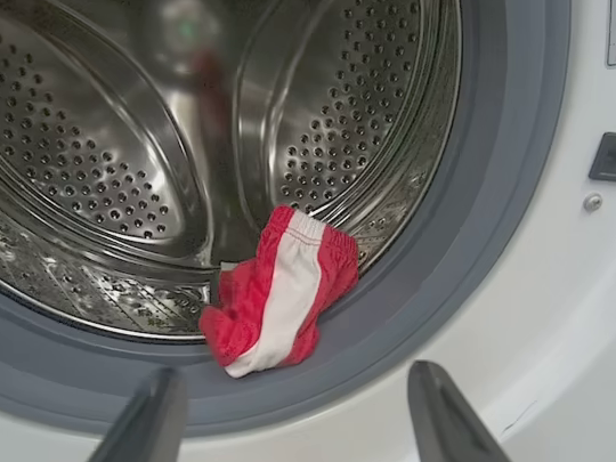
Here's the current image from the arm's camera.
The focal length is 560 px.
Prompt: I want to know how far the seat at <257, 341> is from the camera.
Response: Not in this picture

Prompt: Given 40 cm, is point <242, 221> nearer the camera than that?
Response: No

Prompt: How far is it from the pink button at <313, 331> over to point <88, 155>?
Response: Not found

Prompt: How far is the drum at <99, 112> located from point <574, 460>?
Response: About 51.0 cm

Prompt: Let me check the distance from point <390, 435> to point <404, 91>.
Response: About 36.4 cm

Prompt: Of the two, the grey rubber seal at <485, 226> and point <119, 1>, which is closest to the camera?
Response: The grey rubber seal at <485, 226>

